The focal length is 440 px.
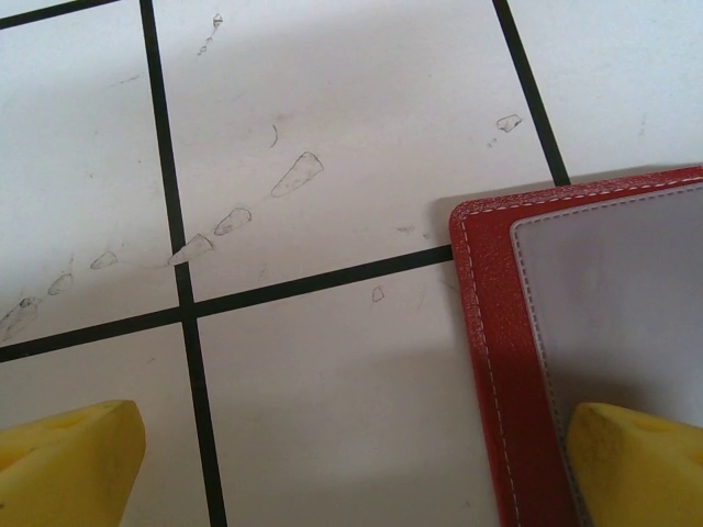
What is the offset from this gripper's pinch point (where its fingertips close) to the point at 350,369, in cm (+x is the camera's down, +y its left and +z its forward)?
(-0.9, 0.1, 1.1)

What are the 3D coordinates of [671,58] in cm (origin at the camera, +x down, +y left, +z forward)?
(-5.4, -8.4, 11.3)

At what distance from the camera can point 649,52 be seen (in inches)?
4.48

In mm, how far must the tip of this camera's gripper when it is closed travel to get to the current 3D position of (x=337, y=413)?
10

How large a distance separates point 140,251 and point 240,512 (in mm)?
69

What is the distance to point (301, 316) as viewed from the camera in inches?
4.24

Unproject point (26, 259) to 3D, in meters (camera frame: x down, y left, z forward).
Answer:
(-0.002, 0.087, 0.116)

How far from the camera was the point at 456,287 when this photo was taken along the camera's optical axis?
0.11 meters

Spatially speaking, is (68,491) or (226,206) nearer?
(68,491)

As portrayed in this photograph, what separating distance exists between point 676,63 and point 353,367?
11.5 centimetres

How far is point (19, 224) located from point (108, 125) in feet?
0.12

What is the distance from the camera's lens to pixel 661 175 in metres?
0.10

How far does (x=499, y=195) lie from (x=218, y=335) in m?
0.08

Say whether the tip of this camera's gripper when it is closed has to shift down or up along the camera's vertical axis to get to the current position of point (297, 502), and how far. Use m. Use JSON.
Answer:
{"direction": "down", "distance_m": 0.020}

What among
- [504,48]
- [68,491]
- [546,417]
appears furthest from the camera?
[504,48]

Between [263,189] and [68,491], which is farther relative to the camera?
[263,189]

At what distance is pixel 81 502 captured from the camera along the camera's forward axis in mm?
75

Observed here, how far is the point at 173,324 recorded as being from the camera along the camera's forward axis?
110mm

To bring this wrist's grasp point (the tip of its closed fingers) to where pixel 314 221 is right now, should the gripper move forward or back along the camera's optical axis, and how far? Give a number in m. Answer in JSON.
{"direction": "forward", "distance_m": 0.018}

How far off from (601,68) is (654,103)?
0.053 feet

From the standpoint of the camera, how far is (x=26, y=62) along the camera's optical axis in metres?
0.13

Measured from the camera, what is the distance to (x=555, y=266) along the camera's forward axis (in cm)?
10.0

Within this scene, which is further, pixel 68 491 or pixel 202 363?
pixel 202 363

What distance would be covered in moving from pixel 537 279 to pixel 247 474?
0.268 ft

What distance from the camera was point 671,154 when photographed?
0.11m

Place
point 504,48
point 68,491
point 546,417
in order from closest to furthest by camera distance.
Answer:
point 68,491, point 546,417, point 504,48

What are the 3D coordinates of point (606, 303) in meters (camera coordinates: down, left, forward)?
(0.009, -0.059, 0.098)
